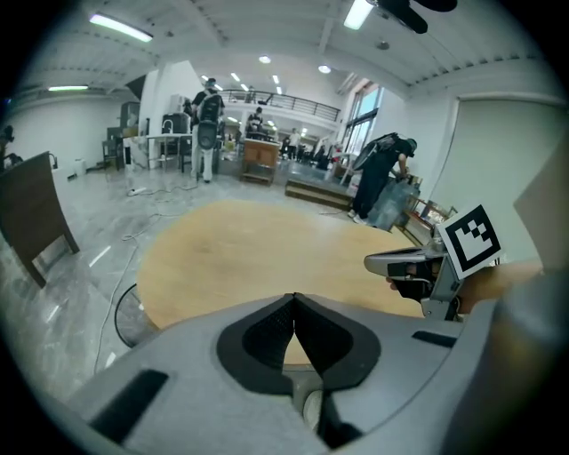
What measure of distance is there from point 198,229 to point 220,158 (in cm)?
285.6

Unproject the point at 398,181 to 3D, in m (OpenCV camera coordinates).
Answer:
(1.476, -0.629, 1.482)

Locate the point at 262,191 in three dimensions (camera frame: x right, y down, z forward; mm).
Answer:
(-430, -585, 2089)

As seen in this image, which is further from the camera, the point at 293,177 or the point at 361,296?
the point at 293,177

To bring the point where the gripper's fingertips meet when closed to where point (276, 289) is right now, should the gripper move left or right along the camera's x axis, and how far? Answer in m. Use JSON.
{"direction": "left", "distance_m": 0.032}

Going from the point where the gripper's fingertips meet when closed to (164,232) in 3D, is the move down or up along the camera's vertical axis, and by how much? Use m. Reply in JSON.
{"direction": "up", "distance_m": 0.042}

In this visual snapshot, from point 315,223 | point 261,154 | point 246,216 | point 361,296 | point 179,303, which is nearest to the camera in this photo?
point 179,303

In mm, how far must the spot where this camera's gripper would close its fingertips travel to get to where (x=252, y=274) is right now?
161

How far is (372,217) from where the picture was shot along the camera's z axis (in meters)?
1.960

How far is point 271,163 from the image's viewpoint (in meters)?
2.190

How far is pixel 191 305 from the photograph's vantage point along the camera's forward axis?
0.534 feet

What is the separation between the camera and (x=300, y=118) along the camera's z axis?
4790 millimetres

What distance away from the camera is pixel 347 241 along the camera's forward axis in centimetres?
42.9

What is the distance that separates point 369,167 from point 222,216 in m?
1.895

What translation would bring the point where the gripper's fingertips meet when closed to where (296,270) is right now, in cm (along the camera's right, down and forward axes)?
(0.7, 3.8, 16.9)

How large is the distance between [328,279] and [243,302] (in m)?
0.179

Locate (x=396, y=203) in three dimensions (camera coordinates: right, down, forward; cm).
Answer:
(152.0, -34.5, 162.3)

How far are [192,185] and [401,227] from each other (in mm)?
3295

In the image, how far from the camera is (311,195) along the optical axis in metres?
2.208

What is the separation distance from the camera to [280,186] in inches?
103.30

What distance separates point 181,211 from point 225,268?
1316mm

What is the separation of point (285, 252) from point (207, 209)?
29.9cm

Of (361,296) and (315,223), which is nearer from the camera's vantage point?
(361,296)

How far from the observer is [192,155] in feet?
6.071

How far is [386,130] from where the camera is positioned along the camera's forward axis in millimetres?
2334

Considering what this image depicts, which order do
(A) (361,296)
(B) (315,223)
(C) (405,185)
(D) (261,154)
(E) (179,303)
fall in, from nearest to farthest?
(E) (179,303)
(A) (361,296)
(B) (315,223)
(C) (405,185)
(D) (261,154)

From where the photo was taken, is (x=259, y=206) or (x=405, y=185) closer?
(x=259, y=206)
